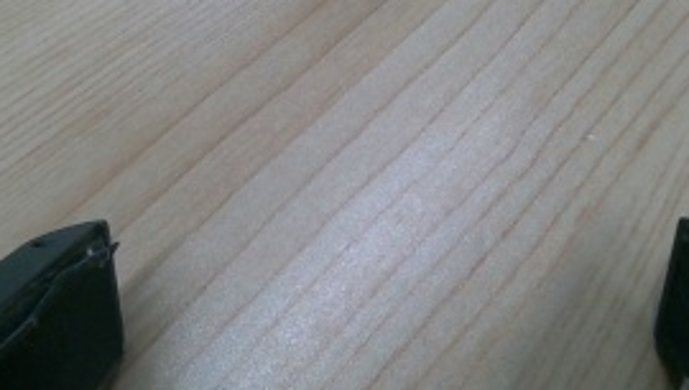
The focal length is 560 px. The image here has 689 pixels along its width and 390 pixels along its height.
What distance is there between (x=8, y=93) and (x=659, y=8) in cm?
15.5

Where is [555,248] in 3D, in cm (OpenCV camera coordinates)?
(4.0, 1.0, 10.7)

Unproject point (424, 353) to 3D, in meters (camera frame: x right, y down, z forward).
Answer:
(0.014, 0.028, 0.097)

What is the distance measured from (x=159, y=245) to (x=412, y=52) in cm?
7.1

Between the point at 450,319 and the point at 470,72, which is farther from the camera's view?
the point at 470,72

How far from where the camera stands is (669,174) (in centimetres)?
11.5

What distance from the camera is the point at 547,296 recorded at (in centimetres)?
10.2

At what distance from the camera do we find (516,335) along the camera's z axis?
0.325 ft

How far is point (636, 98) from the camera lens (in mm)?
124

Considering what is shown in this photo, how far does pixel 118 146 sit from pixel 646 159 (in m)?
0.111

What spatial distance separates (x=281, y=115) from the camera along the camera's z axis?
121 millimetres

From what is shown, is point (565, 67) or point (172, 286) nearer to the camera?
point (172, 286)

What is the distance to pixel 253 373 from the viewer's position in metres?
0.095

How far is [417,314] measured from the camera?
101 millimetres

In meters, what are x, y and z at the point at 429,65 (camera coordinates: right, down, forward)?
(0.019, -0.030, 0.128)

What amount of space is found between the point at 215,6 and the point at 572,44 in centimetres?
8.6

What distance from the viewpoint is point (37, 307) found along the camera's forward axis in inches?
2.51

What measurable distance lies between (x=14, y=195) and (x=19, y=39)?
1.71 inches

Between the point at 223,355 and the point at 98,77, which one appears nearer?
the point at 223,355

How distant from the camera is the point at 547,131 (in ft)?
0.392

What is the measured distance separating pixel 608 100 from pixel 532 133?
2.0 cm
